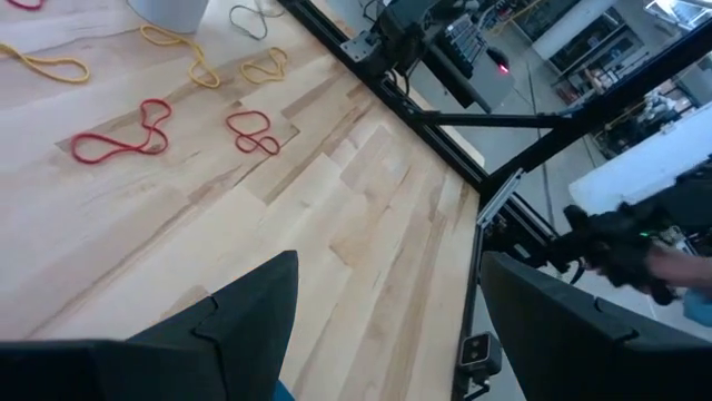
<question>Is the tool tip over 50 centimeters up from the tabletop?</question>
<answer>No</answer>
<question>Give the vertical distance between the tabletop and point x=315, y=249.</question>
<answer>Its height is 0.0 centimeters.</answer>
